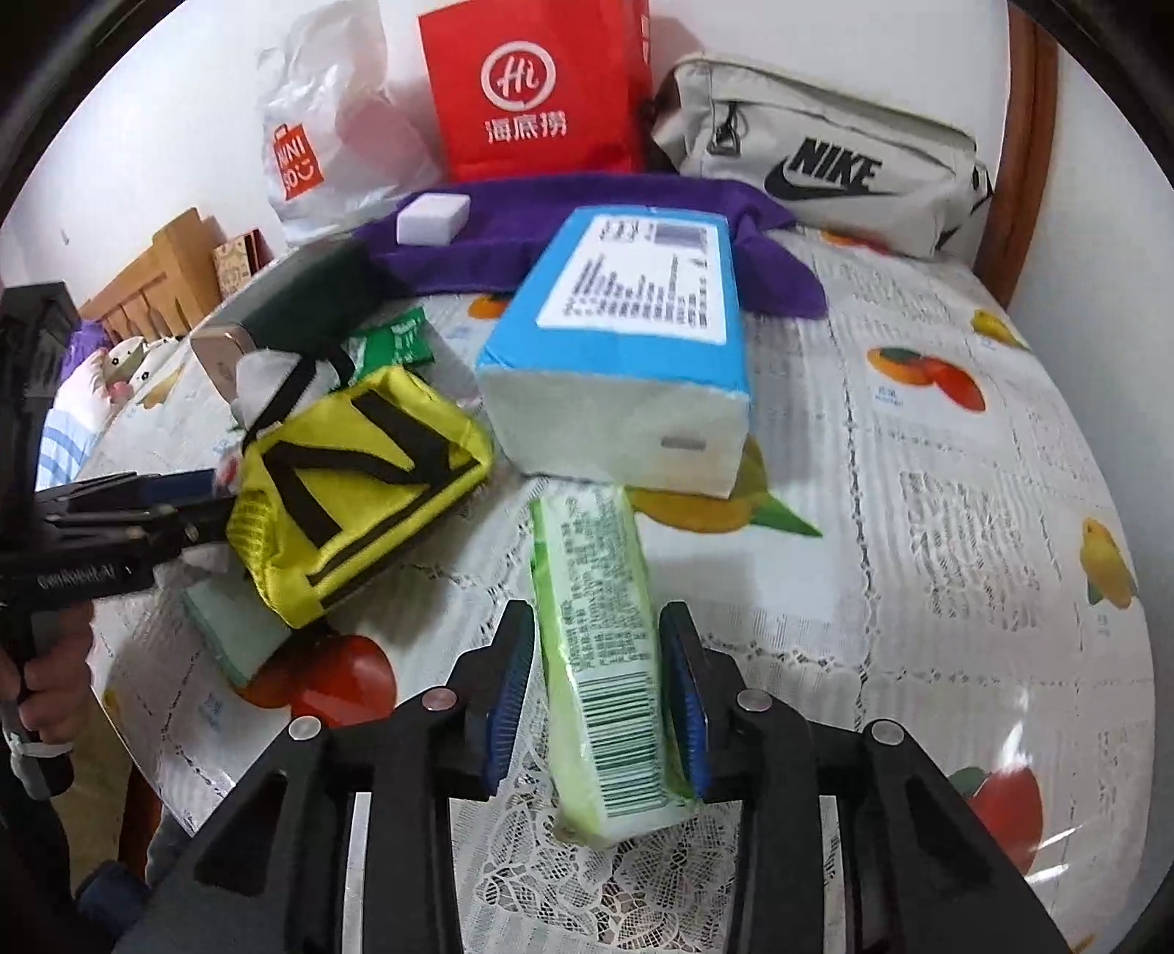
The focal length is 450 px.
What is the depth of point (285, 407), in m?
0.140
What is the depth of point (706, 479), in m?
0.160
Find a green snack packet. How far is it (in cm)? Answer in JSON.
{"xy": [613, 759], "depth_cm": 8.5}
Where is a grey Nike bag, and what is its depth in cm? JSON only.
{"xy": [899, 180], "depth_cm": 28.1}
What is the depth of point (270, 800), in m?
0.046
